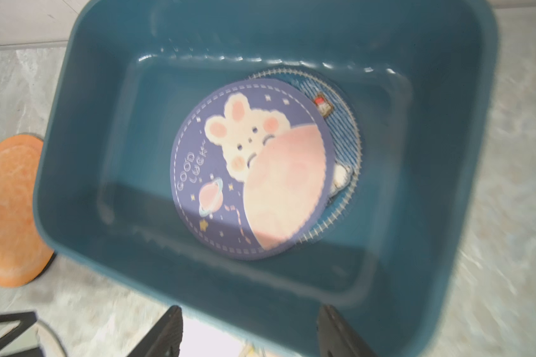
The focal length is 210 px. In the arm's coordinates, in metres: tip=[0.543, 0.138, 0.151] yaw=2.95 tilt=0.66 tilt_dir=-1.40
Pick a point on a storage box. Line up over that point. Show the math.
Storage box: at (185, 287)
Where the gripper would land: (285, 262)
Gap right in the picture ≈ -0.083 m
Gap up in the picture ≈ -0.017 m
Picture right, in the arm's axes = (cos(yaw), sin(yaw)) = (cos(2.95), sin(2.95)) = (-0.982, 0.190)
Picture up, in the arm's axes = (-sin(yaw), cos(yaw)) = (-0.190, -0.982)
Move = gap right × picture right + gap up × picture up = -0.083 × (-0.982, 0.190) + (-0.017) × (-0.190, -0.982) = (0.085, 0.001) m
New position = tip + move = (0.543, 0.138) + (0.085, 0.001) = (0.628, 0.139) m
Length of the move = √(0.085² + 0.001²) = 0.085 m
Lined up before the move (within 0.02 m)? 0.085 ≥ 0.02, so no
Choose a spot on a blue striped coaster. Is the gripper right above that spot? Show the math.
Blue striped coaster: at (346, 130)
Where the gripper would land: (285, 262)
Gap right in the picture ≈ 0.063 m
Gap up in the picture ≈ 0.121 m
Picture right, in the arm's axes = (cos(yaw), sin(yaw)) = (cos(2.95), sin(2.95)) = (-0.982, 0.190)
Picture up, in the arm's axes = (-sin(yaw), cos(yaw)) = (-0.190, -0.982)
Move = gap right × picture right + gap up × picture up = 0.063 × (-0.982, 0.190) + 0.121 × (-0.190, -0.982) = (-0.085, -0.107) m
New position = tip + move = (0.543, 0.138) + (-0.085, -0.107) = (0.458, 0.031) m
Length of the move = √((-0.085)² + (-0.107)²) = 0.137 m
Lined up (within 0.02 m)? 0.137 ≥ 0.02, so no
